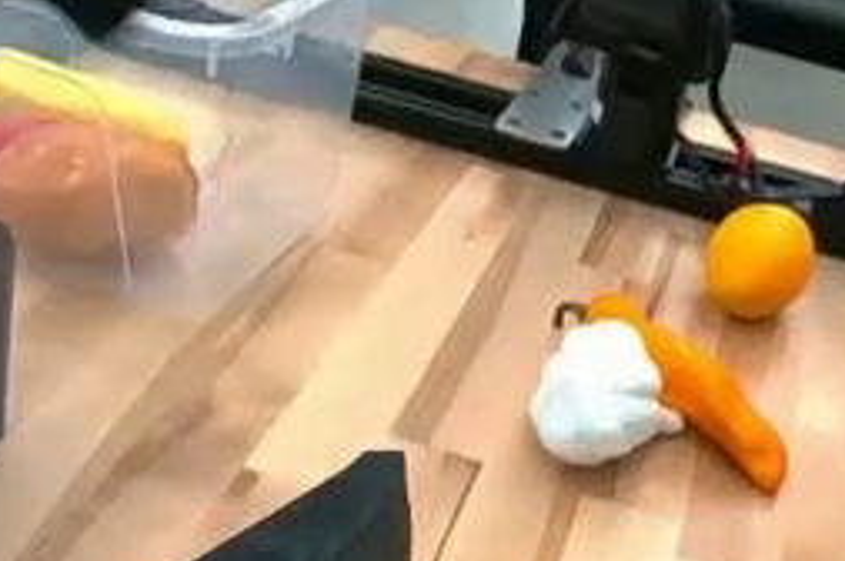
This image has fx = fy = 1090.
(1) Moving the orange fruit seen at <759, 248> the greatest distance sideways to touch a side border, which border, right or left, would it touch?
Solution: Left.
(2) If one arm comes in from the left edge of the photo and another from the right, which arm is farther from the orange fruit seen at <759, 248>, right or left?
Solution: Left.
